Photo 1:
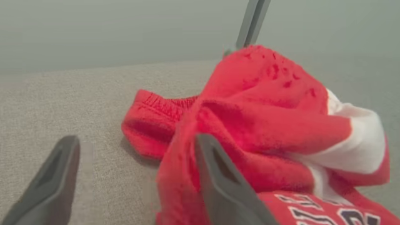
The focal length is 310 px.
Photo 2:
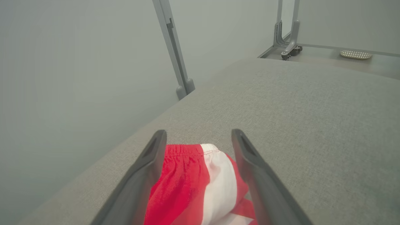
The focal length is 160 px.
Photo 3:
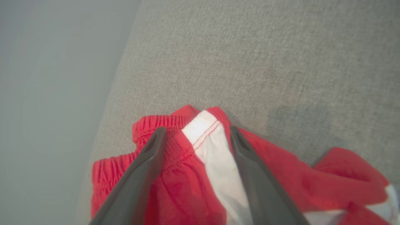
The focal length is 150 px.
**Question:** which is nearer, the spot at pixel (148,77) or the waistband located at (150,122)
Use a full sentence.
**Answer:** Comparing the spot at pixel (148,77) and the waistband located at (150,122), the smaller distance from the camera belongs to the waistband located at (150,122).

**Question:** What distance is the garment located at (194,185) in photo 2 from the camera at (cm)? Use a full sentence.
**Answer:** The depth at the garment located at (194,185) in photo 2 is 13.6cm.

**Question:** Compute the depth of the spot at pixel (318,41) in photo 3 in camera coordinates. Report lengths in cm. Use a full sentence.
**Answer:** The camera sees the spot at pixel (318,41) in photo 3 at a depth of 10.9cm.

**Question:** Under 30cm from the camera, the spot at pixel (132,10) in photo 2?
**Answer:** No.

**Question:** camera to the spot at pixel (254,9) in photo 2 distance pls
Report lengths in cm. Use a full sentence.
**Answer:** Relative to the camera, the spot at pixel (254,9) in photo 2 sits at a depth of 93.8cm.

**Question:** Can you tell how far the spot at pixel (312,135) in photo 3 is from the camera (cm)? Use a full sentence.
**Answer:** The spot at pixel (312,135) in photo 3 lies at roughly 10.5cm from the camera.

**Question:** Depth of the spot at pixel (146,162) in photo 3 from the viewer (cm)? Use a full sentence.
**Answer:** The spot at pixel (146,162) in photo 3 sits 7.5cm from the camera.

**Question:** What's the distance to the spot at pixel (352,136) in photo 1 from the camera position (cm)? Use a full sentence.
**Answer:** The spot at pixel (352,136) in photo 1 sits 14.9cm from the camera.

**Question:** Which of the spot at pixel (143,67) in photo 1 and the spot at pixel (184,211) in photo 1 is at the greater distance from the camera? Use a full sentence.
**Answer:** Of the spot at pixel (143,67) in photo 1 and the spot at pixel (184,211) in photo 1, the one sitting further away is the spot at pixel (143,67) in photo 1.

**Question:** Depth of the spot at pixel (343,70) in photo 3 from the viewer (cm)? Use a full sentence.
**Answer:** The image puts the spot at pixel (343,70) in photo 3 at a depth of 10.1cm.

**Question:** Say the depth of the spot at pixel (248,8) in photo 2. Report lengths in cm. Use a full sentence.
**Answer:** In camera coordinates, the spot at pixel (248,8) in photo 2 has a depth of 90.0cm.

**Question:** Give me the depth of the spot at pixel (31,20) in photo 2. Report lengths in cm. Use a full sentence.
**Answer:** The spot at pixel (31,20) in photo 2 appears at a camera distance of 36.7cm.

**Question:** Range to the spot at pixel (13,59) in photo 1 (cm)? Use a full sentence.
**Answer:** From where the picture was taken, the spot at pixel (13,59) in photo 1 is about 54.9cm away.

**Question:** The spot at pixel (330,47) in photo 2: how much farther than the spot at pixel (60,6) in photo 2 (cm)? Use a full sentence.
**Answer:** The range offset of the spot at pixel (330,47) in photo 2 beyond the spot at pixel (60,6) in photo 2 is 60.9cm.

